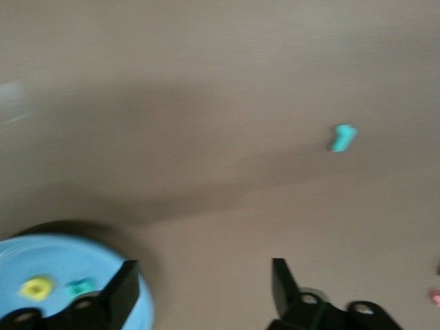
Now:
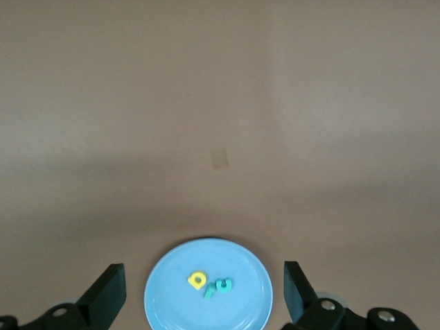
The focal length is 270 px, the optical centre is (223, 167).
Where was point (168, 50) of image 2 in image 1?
out of view
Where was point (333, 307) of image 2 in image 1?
on the gripper
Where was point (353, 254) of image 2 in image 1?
[270, 225]
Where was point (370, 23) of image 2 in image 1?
out of view
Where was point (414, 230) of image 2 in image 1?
[362, 183]
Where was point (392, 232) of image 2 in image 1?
[328, 189]
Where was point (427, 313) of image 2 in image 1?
[375, 283]
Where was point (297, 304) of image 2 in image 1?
on the gripper
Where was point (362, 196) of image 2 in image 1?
[275, 140]
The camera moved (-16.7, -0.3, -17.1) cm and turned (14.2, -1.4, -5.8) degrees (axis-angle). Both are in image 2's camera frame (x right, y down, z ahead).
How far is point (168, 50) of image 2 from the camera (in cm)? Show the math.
Match in image 1: out of view, so can't triangulate
Estimated depth ≈ 38.7 cm
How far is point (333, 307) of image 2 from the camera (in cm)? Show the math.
Match in image 1: it moves with the camera, so can't triangulate
Estimated depth ≈ 10.2 cm
